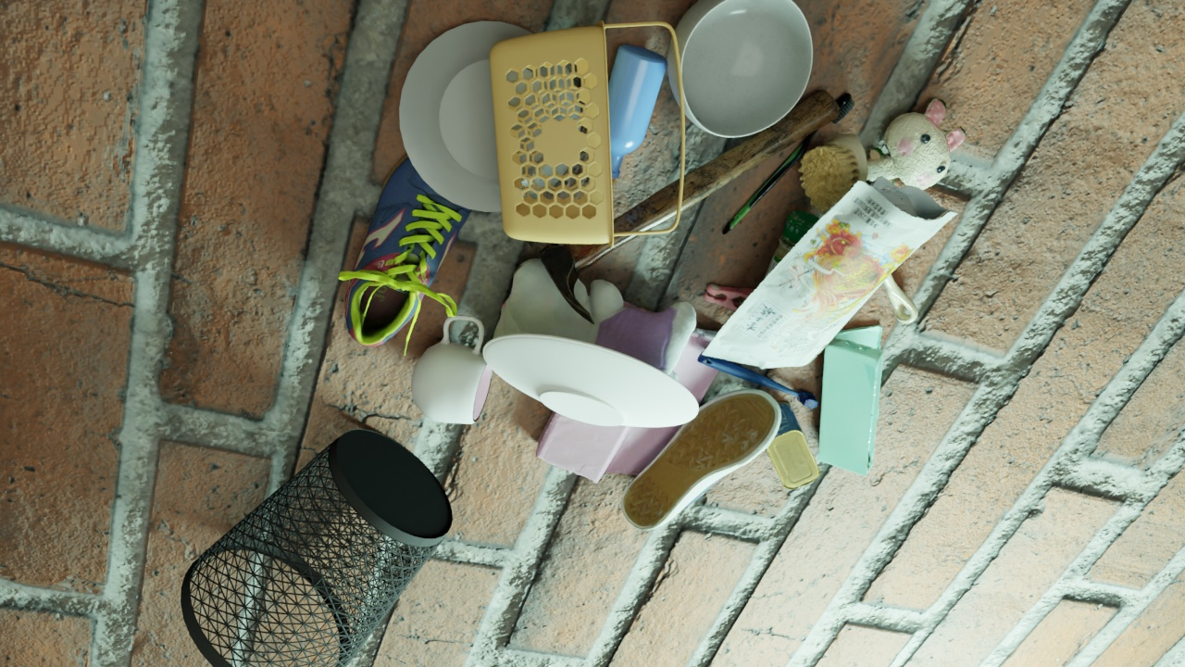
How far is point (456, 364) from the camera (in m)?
0.889
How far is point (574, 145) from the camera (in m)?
0.677
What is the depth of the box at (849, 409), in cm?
105.1
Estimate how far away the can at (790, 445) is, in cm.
106.1
